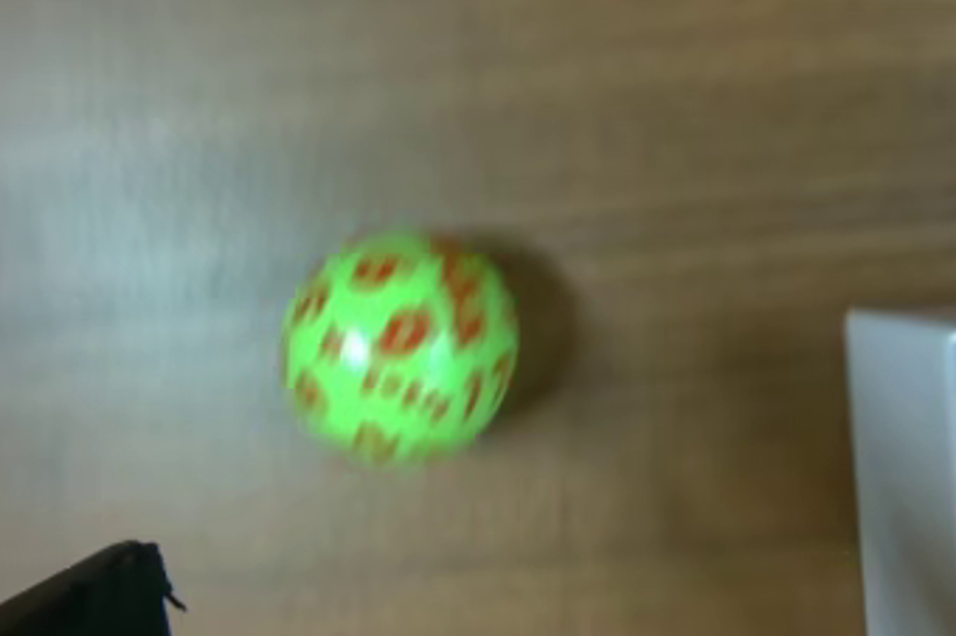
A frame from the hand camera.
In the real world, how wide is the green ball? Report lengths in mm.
60 mm

